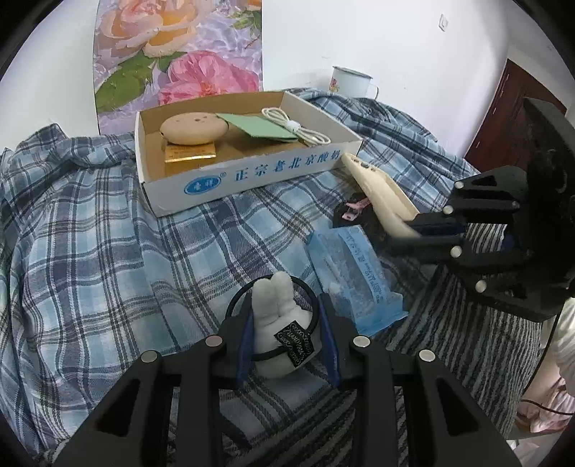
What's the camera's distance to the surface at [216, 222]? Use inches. The depth is 6.9 inches.
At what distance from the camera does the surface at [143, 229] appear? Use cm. It's about 13.9 centimetres away.
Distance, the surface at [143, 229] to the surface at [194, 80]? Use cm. Looks like 28.9 centimetres.
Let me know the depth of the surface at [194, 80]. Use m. About 0.265 metres from the camera.
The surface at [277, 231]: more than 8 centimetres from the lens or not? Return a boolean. True
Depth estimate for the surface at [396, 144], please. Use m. Looks like 0.311 metres.
